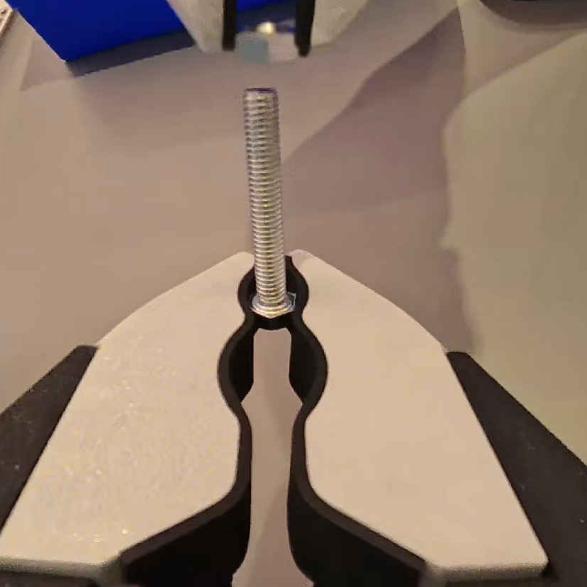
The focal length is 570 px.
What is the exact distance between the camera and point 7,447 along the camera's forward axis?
7.6 cm

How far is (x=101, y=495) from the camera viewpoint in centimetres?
7.0

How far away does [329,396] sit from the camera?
8.6 cm

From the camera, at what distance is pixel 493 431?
82mm

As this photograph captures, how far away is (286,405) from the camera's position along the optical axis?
0.840 feet

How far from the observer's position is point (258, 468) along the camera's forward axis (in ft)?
0.806

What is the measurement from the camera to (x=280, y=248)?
0.102m
